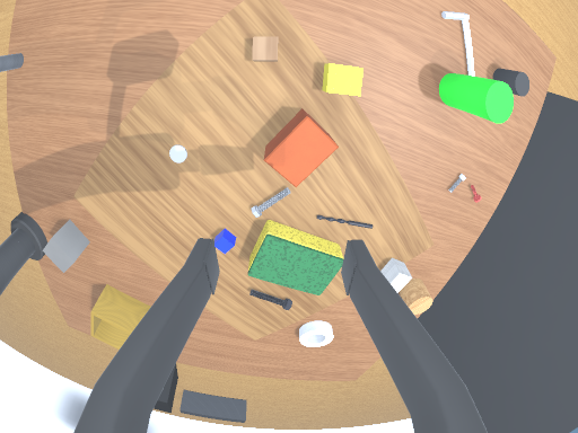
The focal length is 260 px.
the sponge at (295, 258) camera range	30 centimetres
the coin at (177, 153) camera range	26 centimetres
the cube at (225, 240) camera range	30 centimetres
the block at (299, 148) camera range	22 centimetres
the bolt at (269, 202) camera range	29 centimetres
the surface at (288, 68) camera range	23 centimetres
